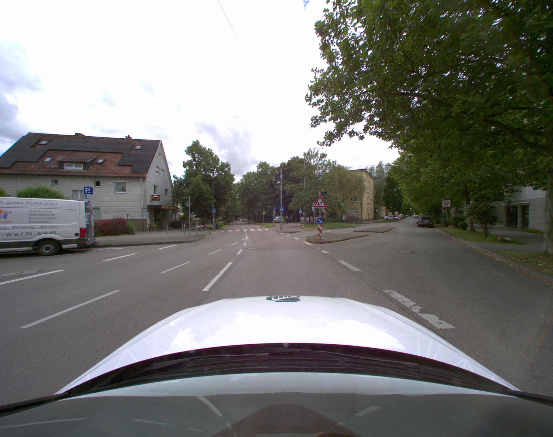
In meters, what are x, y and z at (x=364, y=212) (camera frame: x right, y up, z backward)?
(21.13, 1.19, -51.84)

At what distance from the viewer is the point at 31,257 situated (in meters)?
8.75

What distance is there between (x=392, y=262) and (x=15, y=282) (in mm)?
10725

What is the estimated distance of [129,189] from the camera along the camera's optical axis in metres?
23.7

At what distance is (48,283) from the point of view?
5.23m

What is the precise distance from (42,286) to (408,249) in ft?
40.7

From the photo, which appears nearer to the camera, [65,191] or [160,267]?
[160,267]

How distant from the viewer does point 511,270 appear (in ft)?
18.2

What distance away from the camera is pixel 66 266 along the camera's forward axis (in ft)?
23.7

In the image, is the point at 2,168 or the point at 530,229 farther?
the point at 2,168

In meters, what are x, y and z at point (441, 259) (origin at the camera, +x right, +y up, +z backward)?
(5.59, -1.43, -7.16)

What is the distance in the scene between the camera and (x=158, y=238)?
51.6 feet

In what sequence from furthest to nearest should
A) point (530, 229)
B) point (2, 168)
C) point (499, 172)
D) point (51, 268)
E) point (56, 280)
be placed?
point (2, 168), point (530, 229), point (499, 172), point (51, 268), point (56, 280)

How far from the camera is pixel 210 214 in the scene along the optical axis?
32.4 metres

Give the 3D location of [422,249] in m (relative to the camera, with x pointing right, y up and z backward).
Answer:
(6.66, -1.47, -9.69)

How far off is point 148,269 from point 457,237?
59.2 feet

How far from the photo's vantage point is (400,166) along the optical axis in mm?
18463

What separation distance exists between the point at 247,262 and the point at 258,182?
2218 inches

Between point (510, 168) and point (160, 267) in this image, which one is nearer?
point (160, 267)

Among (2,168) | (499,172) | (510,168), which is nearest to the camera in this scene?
(510,168)

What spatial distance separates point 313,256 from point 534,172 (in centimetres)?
1894

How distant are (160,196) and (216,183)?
25.1 ft

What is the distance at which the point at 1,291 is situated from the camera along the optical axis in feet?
15.5
